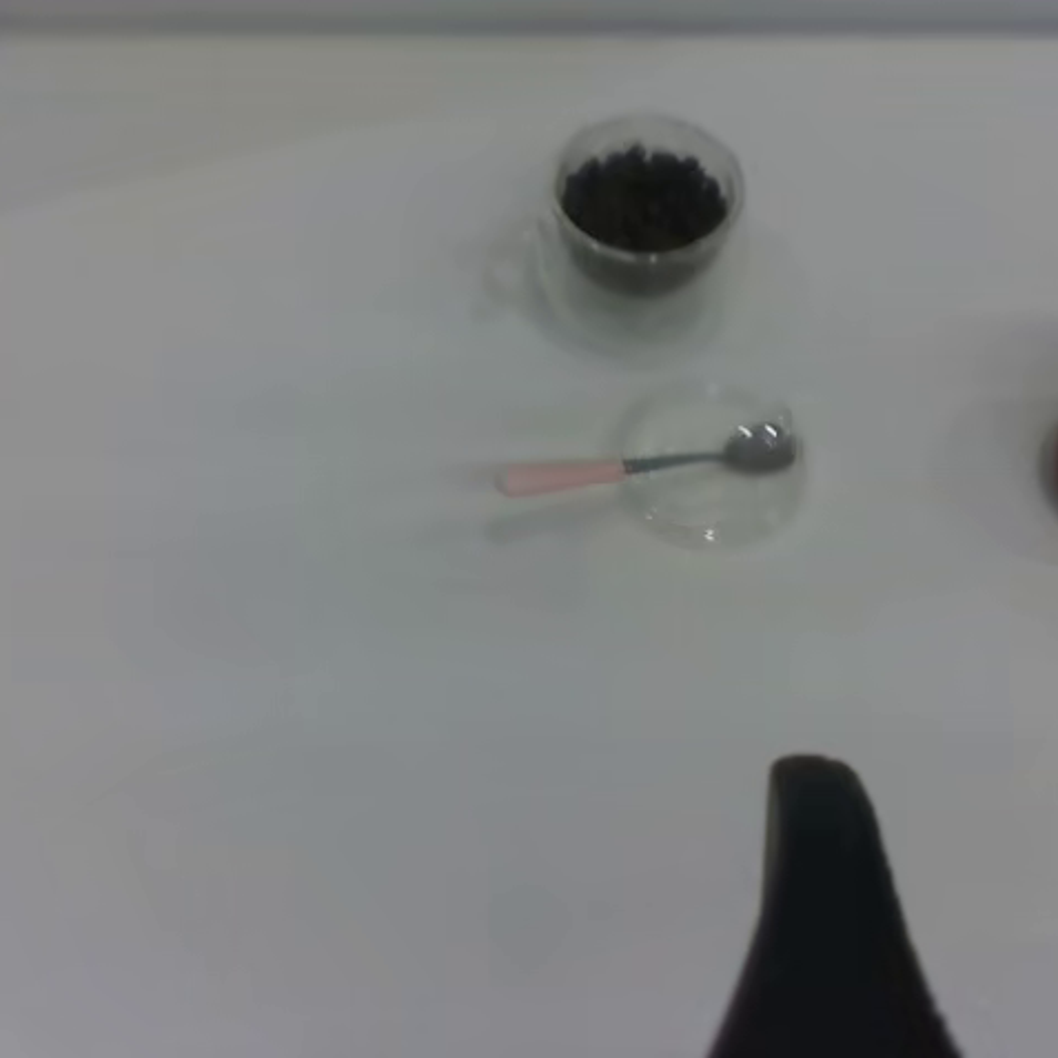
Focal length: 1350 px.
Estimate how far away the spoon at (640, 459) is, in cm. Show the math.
Physical size: about 13.3 cm
Edges: (501, 473), (797, 445)
Apparent size = sqrt((797 - 501)^2 + (473 - 445)^2) = 297 px
Depth = focal length * physical size / apparent size = 1350 * 13.3 / 297 = 60.5 cm
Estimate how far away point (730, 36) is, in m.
0.737
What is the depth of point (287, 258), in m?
0.655
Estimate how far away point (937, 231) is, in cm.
67.7
